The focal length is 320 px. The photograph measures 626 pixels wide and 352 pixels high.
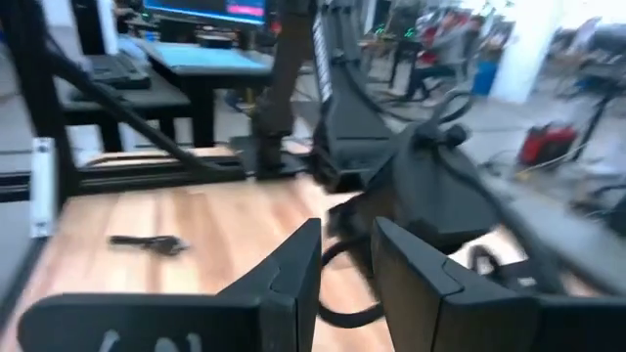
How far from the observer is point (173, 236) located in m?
0.476

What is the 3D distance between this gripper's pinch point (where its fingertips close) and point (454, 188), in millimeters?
114

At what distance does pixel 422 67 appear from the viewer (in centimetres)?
522.1

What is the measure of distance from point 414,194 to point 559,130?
4.043 meters

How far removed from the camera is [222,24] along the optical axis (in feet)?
3.103

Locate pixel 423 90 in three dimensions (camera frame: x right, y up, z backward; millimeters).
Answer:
(1785, 1468, -5384)

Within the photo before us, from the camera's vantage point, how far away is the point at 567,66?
16.109 feet

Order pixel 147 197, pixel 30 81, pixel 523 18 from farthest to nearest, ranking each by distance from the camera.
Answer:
pixel 523 18, pixel 147 197, pixel 30 81

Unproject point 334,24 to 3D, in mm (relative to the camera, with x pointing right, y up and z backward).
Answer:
(17, 157, -328)

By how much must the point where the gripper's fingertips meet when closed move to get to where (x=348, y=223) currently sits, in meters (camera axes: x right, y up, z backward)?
(0.014, -0.018, -0.144)

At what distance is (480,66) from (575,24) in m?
1.385

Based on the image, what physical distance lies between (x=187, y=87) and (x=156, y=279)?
0.688 m

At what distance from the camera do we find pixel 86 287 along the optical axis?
0.388m

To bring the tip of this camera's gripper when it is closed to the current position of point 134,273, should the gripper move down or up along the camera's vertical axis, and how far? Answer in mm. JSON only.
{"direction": "down", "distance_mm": 108}

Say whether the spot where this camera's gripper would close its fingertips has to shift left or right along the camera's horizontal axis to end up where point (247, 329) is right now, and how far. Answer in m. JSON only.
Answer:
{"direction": "left", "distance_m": 0.018}

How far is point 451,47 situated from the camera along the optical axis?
5.046 meters

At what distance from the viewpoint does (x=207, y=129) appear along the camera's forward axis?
102.9 cm

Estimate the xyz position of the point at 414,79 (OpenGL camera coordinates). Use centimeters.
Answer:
(159.4, 160.8, -524.5)

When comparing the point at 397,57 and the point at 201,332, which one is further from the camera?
the point at 397,57

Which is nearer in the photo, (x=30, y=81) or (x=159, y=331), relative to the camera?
(x=159, y=331)

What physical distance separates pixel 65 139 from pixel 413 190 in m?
0.576

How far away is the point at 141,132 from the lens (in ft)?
1.816

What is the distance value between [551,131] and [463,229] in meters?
3.927

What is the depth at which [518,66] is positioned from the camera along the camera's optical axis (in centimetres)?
539.1

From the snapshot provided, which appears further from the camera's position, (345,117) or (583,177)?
(583,177)

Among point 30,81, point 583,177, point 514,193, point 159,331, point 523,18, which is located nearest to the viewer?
point 159,331

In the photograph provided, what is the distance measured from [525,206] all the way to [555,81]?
3.737 meters
